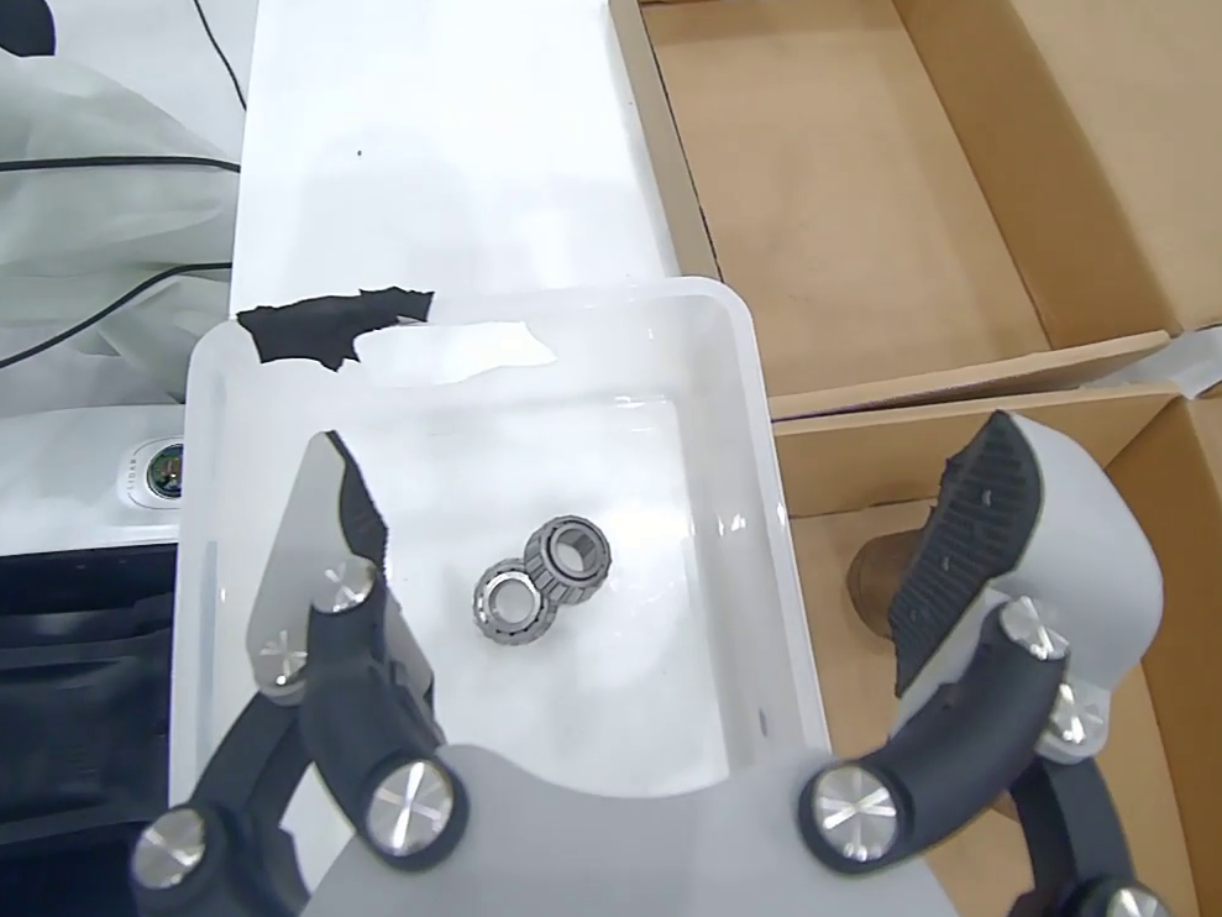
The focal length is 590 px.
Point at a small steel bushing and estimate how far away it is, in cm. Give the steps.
Pixel: (566, 553)
Endpoints: (545, 523), (591, 593)
Apparent size = sqrt((591 - 545)^2 + (593 - 523)^2) = 84 px
True size ≈ 3.6 cm
Distance from the camera = focal length * true size / apparent size = 590 * 3.6 / 84 = 25.3 cm
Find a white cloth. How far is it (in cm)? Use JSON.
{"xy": [33, 250], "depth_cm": 36.2}
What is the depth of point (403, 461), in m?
0.282
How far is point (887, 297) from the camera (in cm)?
32.5
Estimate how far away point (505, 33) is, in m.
0.368
